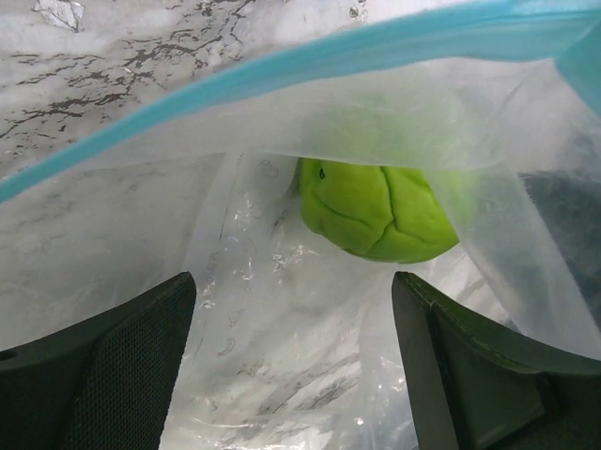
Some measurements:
Query: Approaching the zipper strip at (222, 89) to sweep it apart from the fake food at (375, 211): come at it from the right or left, in camera terms?
Result: Right
Query: If you stood facing the lens, would the fake food at (375, 211) be on your right compared to the zipper strip at (222, 89)?
Result: No
Query: With y measured upward from the image's bottom edge, is the y of the zipper strip at (222, 89) greater than the y of the fake food at (375, 211)?
Result: Yes
Query: Were the photo printed and hung upside down on a wall, which of the fake food at (375, 211) or the zipper strip at (222, 89) would be seen nearer the floor?
Result: The zipper strip
